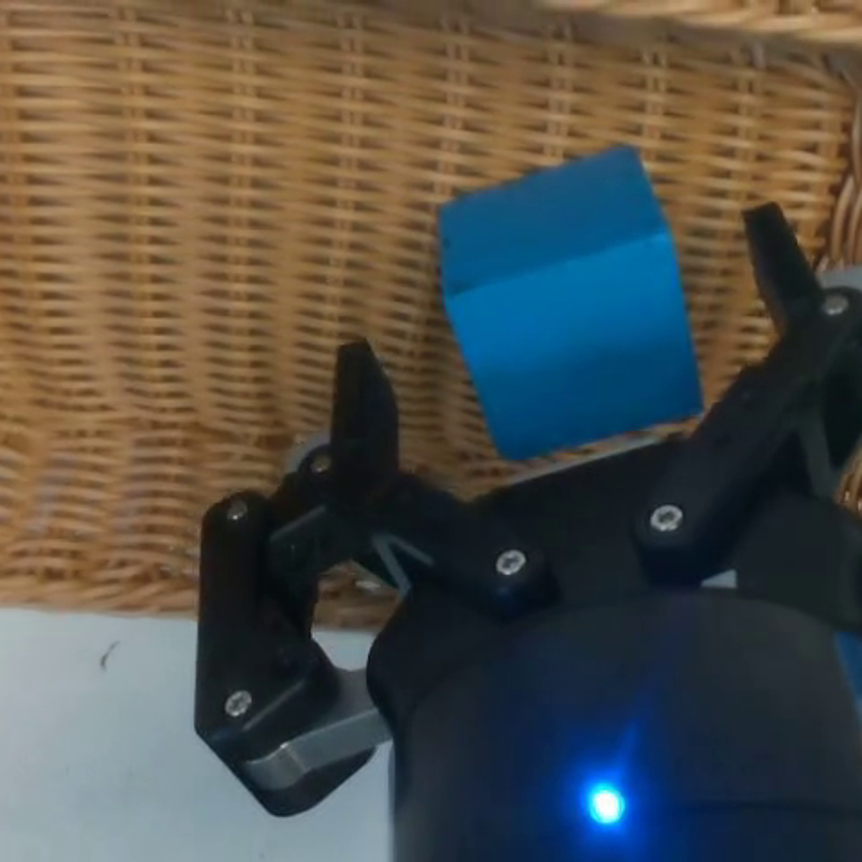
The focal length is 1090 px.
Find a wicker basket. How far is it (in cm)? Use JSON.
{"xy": [130, 211], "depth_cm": 28.1}
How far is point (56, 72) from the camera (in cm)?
26.0
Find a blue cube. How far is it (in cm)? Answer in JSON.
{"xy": [557, 259], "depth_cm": 23.3}
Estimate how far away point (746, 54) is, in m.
0.261
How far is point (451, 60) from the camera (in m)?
0.261
